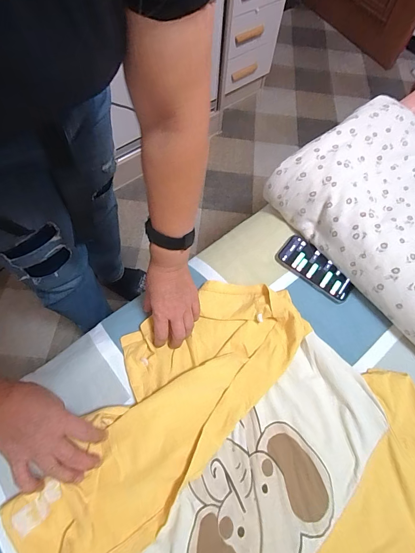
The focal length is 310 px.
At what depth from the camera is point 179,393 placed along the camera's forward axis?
464 mm

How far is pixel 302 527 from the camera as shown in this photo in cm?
42.6

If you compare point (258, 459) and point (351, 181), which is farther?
point (351, 181)

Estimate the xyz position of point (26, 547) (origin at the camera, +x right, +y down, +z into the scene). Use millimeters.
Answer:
(-214, 319, 399)

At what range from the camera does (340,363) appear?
49.5 centimetres

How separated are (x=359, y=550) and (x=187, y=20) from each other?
2.038ft

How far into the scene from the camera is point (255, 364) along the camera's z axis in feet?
1.613

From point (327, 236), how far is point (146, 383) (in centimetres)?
39.9

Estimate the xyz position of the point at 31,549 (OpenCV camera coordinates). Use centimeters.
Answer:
(-20.9, 32.2, 39.9)

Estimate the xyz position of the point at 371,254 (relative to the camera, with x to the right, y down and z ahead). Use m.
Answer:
(0.277, -0.037, 0.506)

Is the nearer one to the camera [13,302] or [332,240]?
[332,240]

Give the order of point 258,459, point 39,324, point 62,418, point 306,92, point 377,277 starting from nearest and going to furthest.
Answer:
point 62,418 < point 258,459 < point 377,277 < point 39,324 < point 306,92

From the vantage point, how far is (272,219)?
0.632m

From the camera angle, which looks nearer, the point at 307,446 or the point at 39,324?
the point at 307,446

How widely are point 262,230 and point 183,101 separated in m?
0.379

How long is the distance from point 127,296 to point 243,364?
2.366ft

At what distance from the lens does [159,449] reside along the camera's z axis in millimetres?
439

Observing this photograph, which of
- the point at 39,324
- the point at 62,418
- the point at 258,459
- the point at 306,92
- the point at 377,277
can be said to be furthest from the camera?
the point at 306,92

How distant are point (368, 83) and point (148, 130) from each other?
1.840m

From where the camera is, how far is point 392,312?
1.670 feet

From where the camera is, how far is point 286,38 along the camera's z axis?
1724 millimetres

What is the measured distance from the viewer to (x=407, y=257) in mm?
487

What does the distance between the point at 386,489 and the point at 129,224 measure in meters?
1.074
